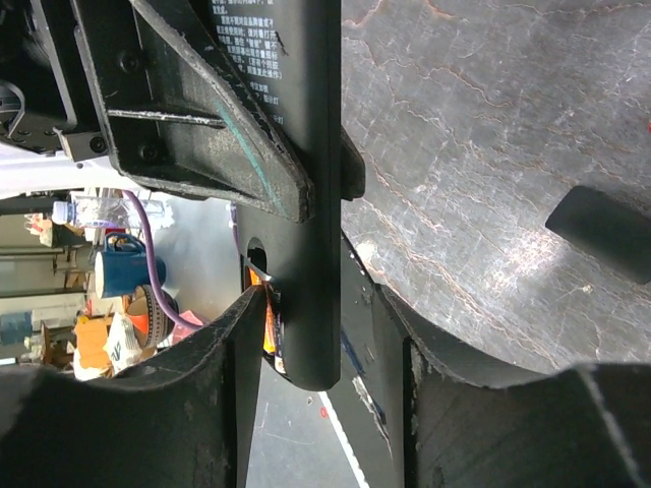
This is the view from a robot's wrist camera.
[request] how much further is point [482, 250] than point [302, 84] from the cam
Options: 0.158 meters | 0.320 meters
[reply] 0.158 meters
[request] Is the distance from the camera to point [525, 353] smaller than the distance from the camera to point [267, 269]?
Options: No | Yes
[reply] No
[request] Has point [291, 377] got more than 0.2 meters of space between it and the camera?
Options: No | Yes
[reply] No
